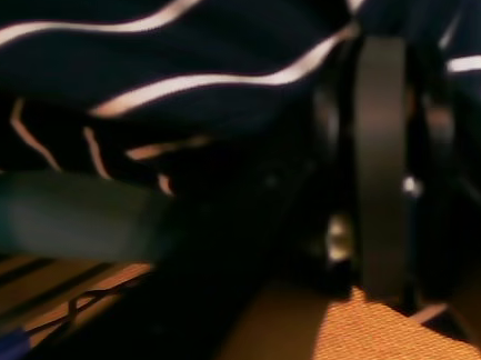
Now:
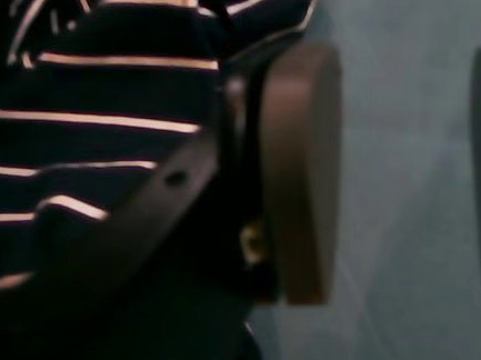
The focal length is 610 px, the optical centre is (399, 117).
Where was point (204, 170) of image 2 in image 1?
on the gripper
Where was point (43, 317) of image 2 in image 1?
on the gripper
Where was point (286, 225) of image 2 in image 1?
on the gripper
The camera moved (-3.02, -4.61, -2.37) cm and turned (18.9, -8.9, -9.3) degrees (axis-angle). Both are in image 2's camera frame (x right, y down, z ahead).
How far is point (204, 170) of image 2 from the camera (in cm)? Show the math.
In image 1: it moves with the camera, so can't triangulate
Estimated depth ≈ 8.2 cm
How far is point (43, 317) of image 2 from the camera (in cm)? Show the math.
In image 1: it moves with the camera, so can't triangulate
Estimated depth ≈ 5.8 cm
